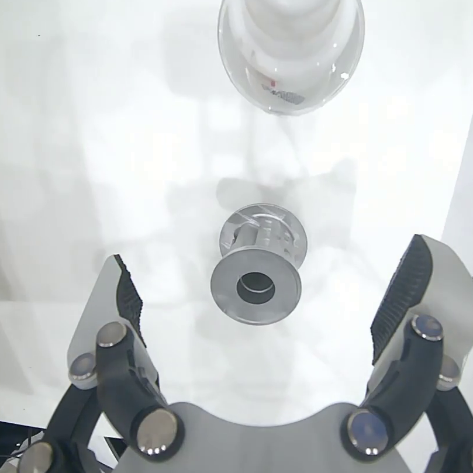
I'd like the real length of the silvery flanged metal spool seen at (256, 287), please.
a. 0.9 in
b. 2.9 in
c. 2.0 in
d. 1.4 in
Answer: b. 2.9 in
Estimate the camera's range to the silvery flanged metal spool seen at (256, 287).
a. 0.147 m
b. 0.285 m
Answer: a. 0.147 m
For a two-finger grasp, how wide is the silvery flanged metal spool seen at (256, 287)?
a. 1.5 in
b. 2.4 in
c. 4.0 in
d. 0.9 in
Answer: a. 1.5 in
